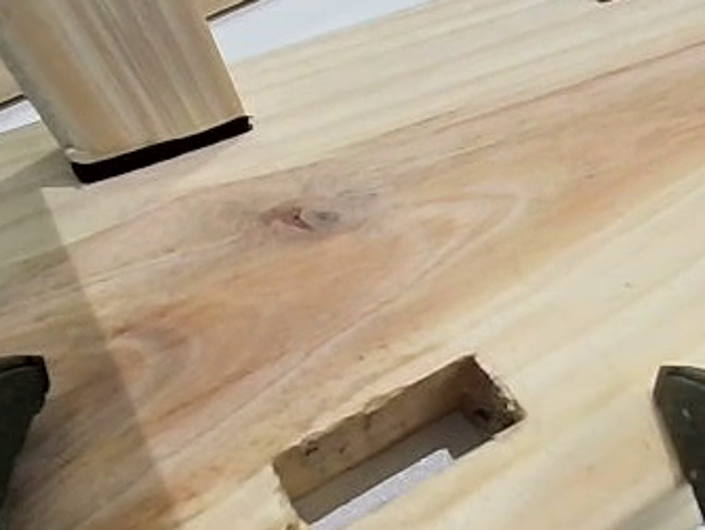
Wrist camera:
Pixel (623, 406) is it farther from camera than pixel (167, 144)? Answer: no
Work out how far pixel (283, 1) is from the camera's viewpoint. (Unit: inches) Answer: 10.3in
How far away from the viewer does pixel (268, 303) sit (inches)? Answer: 4.5in
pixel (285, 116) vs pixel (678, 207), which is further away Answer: pixel (285, 116)
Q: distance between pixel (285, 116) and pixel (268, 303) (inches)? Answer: 2.5in
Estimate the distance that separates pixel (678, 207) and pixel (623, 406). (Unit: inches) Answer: 2.0in
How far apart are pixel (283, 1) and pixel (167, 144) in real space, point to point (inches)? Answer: 5.2in
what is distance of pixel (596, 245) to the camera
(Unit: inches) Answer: 4.8in
